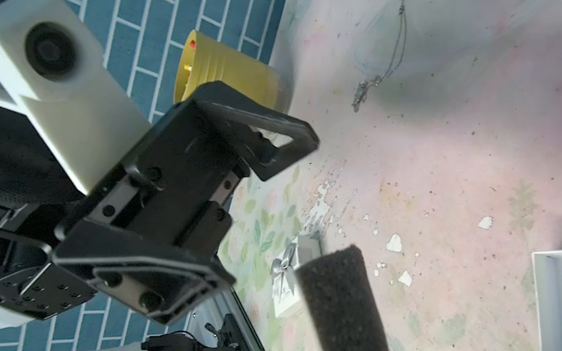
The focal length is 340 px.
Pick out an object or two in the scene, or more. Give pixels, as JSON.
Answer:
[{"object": "necklace", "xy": [399, 42]}]

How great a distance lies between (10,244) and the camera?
0.842 feet

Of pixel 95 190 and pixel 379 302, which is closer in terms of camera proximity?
pixel 95 190

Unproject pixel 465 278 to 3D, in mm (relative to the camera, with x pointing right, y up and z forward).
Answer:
(149, -78, 248)

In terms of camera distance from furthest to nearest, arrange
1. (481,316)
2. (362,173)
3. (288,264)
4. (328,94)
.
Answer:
(328,94) > (288,264) > (362,173) > (481,316)

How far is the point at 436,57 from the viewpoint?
1.063 ft

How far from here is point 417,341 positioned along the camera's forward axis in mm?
278

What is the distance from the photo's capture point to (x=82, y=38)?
176 mm

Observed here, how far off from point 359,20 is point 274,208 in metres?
0.29

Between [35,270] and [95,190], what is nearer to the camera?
[95,190]

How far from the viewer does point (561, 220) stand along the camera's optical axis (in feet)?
0.64

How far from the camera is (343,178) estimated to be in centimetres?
42.4

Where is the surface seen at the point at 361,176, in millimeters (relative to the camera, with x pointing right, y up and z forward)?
(96, -2, 392)

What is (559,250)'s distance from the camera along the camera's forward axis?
192 millimetres

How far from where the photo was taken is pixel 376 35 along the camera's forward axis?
0.42 m

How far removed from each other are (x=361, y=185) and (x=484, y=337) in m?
0.20

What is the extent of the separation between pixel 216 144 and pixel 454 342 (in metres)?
0.23

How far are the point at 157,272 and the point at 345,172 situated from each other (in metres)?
0.29
